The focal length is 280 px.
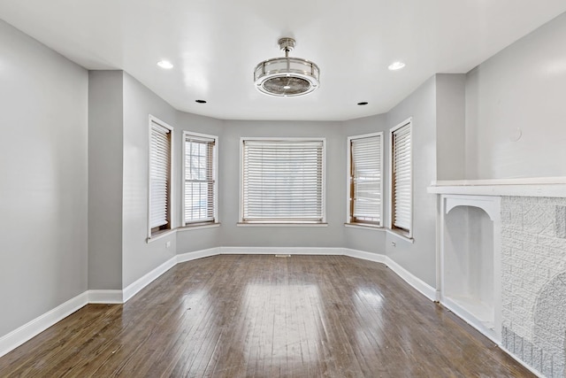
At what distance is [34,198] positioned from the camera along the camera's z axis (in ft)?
8.39

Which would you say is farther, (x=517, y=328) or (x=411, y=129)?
(x=411, y=129)

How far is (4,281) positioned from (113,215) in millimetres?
1073

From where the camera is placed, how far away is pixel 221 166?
540cm

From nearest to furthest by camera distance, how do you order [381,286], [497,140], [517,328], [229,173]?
[517,328]
[497,140]
[381,286]
[229,173]

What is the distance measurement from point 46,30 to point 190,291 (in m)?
2.98

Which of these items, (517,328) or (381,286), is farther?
(381,286)

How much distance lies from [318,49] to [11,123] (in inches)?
107

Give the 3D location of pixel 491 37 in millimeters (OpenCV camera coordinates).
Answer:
(1821, -1322, 2480)

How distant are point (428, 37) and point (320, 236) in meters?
3.78

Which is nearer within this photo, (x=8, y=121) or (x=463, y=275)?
(x=8, y=121)

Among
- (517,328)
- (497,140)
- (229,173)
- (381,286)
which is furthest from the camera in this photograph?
(229,173)

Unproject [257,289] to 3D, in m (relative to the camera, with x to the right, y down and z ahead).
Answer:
(-0.32, 1.28, 3.61)

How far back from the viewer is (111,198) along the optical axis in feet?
10.5

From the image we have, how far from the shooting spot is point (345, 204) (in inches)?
214

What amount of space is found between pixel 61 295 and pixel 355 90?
408 centimetres

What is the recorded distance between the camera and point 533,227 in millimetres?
2057

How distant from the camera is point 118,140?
126 inches

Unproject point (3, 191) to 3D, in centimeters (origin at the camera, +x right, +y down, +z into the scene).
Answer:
(-223, 2, 226)

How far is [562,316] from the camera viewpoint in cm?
186

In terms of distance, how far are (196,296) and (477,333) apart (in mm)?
2917

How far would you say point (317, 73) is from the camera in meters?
2.53

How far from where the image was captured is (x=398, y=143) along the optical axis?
4.47 metres
